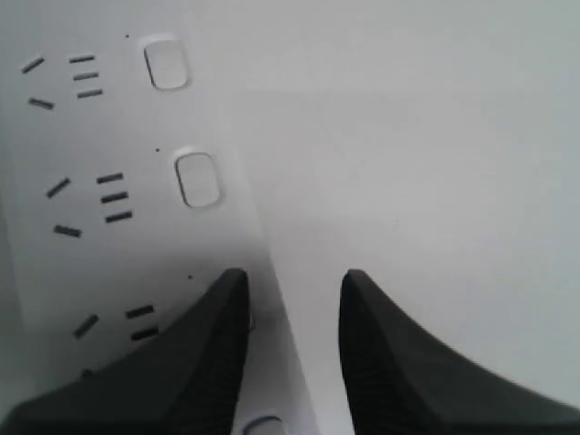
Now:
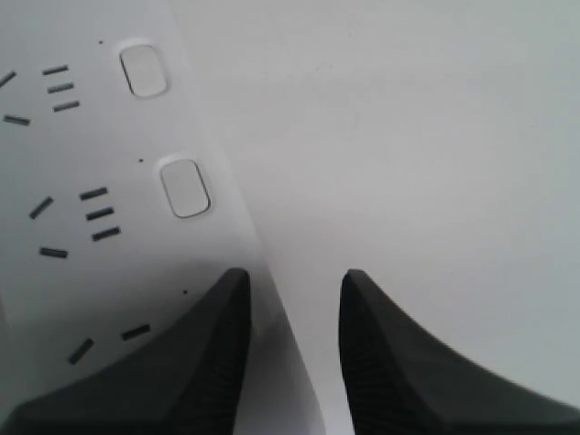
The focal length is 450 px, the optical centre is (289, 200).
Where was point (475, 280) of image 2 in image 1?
hidden
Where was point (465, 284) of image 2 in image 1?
hidden
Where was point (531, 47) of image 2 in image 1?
[573, 148]
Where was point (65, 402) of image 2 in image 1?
on the gripper
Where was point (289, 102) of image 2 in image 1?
[331, 199]
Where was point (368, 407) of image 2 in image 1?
on the gripper
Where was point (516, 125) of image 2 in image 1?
[557, 230]
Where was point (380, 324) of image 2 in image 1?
on the gripper
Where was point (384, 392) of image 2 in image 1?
on the gripper
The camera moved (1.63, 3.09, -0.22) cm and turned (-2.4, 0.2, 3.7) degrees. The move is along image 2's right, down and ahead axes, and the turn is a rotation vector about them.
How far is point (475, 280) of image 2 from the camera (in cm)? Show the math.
Same point in image 1: hidden, so can't triangulate
Depth ≈ 18.1 cm
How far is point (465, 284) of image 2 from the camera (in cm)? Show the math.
Same point in image 1: hidden, so can't triangulate
Depth ≈ 18.0 cm
